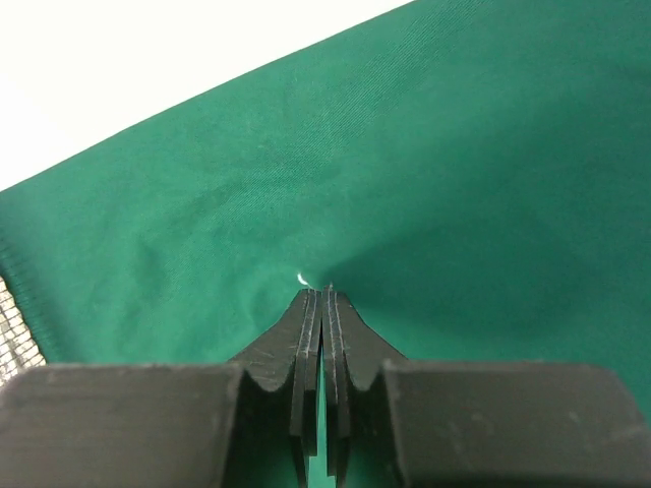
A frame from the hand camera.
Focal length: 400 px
Tell me the distance from the viewpoint to point (x=200, y=265). Answer in mm. Roughly is fine. Write numbers in words. One hundred eighty millimetres
Could you work out the distance between point (x=606, y=116) and point (x=16, y=421)? Answer in mm. Roughly is fine. Write numbers in words. One hundred fifty millimetres
Tell me the distance from the camera to point (x=606, y=116). Answer in mm. Roughly is fine. Write numbers in words. One hundred twenty millimetres
What distance separates point (x=200, y=265) from point (x=649, y=164)? Answer in mm. Roughly is fine. Write numbers in words. One hundred sixty-nine millimetres
how far away is point (x=67, y=313) from point (x=580, y=173)
Answer in mm. Roughly is fine. Write numbers in words. Two hundred forty-five millimetres
please estimate depth for point (x=16, y=421)
Answer in mm. Roughly is fine. Write numbers in words. Thirty millimetres
distance from camera to point (x=67, y=313)? Answer in mm. Roughly is fine. Write numbers in words. Two hundred fifteen millimetres
